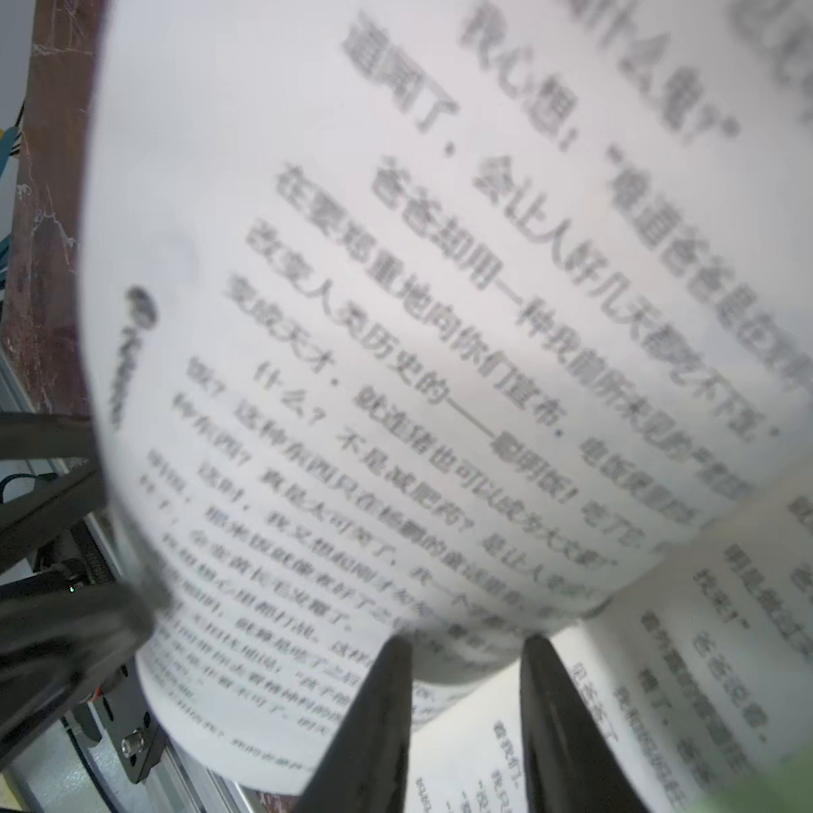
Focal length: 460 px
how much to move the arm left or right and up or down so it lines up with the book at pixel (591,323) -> right by 0.015 m, up by 0.070 m
